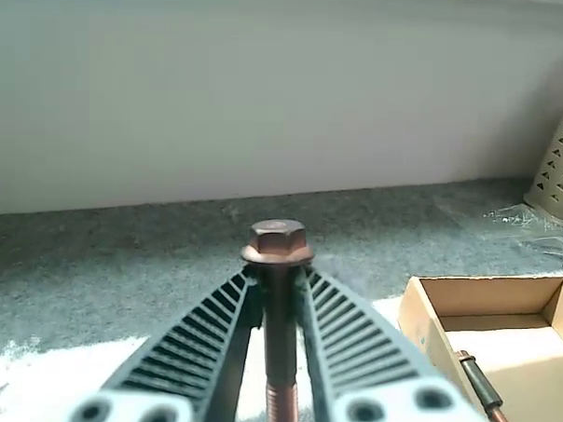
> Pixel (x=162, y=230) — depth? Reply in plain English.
Pixel (x=162, y=230) sits about 436 millimeters away.
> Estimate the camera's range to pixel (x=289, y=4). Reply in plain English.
Maybe 391 millimeters.
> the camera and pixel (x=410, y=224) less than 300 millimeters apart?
No
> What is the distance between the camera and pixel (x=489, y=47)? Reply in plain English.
Looks like 476 millimeters.
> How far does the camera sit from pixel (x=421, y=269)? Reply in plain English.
431 millimeters.
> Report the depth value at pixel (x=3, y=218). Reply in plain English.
Roughly 425 millimeters from the viewpoint.
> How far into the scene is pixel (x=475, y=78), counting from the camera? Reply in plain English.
About 497 millimeters from the camera.
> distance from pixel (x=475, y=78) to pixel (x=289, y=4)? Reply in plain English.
About 249 millimeters apart.
